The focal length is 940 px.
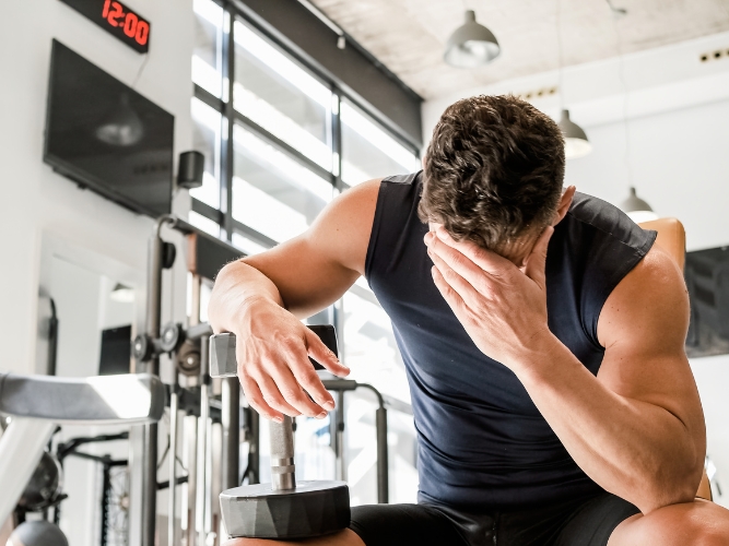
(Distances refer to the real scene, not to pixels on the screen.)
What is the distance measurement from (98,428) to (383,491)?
1841mm

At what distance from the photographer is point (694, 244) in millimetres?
7885

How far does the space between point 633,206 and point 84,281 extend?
11.9 feet

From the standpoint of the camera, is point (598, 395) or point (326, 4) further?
point (326, 4)

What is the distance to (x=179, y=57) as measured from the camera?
18.0 ft

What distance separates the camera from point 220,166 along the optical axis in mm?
5987

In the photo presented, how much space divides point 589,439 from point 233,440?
6.97ft

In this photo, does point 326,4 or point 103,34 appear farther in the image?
point 326,4

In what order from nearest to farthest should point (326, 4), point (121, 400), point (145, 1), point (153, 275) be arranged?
point (121, 400)
point (153, 275)
point (145, 1)
point (326, 4)

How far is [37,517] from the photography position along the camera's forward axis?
407 cm

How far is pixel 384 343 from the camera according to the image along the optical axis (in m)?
7.85

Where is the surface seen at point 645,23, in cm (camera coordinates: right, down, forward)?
(222, -198, 753)

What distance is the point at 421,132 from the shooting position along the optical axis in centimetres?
883

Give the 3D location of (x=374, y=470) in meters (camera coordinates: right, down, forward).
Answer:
(0.08, 1.52, 7.30)

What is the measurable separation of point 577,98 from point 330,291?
709 cm

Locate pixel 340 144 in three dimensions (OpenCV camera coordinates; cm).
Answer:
(-19, -102, 751)

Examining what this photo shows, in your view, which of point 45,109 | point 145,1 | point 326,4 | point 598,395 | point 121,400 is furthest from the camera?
point 326,4

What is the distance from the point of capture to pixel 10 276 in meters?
4.04

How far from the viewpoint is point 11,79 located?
14.0ft

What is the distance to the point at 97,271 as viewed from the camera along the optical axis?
4.77m

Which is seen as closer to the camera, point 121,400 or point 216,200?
point 121,400

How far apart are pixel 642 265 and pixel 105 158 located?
3851 mm

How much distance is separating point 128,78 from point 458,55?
1.88 metres
